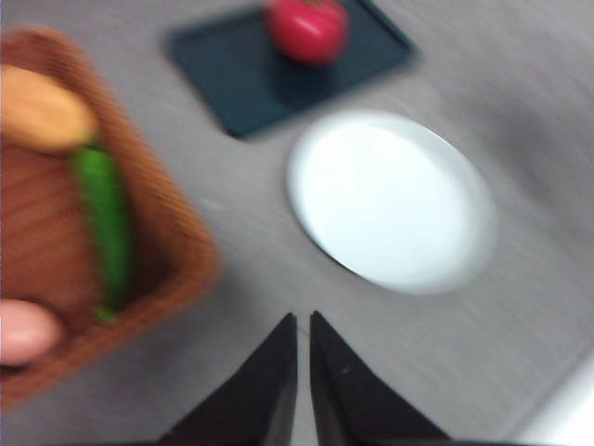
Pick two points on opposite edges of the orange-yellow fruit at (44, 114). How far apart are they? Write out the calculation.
Actual size ~ 6.2 cm
Edges: (36, 149), (54, 79)
Size in the image = sqrt((54 - 36)**2 + (149 - 79)**2) = 72 px
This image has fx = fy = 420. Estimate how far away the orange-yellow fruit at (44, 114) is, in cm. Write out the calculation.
Depth = focal length * actual size / size in the image = 420 * 6.2 / 72 = 36.2 cm
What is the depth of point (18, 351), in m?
0.28
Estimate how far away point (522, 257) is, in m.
0.41
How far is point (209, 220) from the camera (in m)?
0.39
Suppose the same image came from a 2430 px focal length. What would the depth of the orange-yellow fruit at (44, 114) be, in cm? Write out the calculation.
Depth = focal length * actual size / size in the image = 2430 * 6.2 / 72 = 209.2 cm
